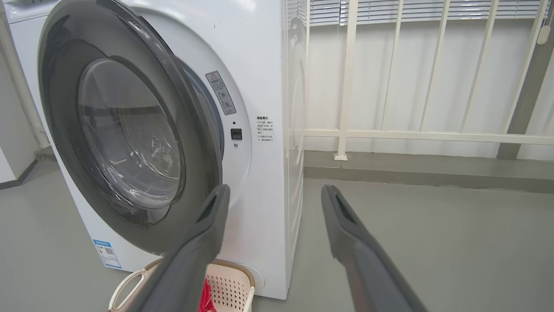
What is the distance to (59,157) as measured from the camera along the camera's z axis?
0.572 metres

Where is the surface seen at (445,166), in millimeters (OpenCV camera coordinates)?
(921, 58, 1302)

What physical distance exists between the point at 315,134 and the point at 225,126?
1.024 m

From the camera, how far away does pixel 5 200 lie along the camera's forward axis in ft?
4.057

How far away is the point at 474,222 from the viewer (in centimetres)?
95.2

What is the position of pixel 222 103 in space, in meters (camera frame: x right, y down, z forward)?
(-0.111, -0.104, 0.465)

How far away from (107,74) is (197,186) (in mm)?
316

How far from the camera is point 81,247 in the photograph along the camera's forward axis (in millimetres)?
850

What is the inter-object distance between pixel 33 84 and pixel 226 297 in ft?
2.334

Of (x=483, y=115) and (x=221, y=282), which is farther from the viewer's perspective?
(x=483, y=115)

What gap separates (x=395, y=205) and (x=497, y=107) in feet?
2.613

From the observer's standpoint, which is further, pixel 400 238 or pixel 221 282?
pixel 400 238

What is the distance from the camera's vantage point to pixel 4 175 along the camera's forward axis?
1384 mm

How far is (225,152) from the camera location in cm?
50.0

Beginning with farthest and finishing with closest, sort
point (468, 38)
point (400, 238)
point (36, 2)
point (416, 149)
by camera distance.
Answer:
point (416, 149) → point (468, 38) → point (400, 238) → point (36, 2)

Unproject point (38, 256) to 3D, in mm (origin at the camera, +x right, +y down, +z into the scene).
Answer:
(-934, 388, 807)

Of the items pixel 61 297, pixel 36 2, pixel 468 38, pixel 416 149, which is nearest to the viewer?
pixel 36 2

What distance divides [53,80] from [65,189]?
4.110 feet

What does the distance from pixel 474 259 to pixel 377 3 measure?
1.196 metres

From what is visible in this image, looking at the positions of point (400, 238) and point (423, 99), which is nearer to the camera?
point (400, 238)

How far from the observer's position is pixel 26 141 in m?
1.605

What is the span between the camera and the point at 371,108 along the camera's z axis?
1.448 meters

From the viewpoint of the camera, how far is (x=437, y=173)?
122.5 cm
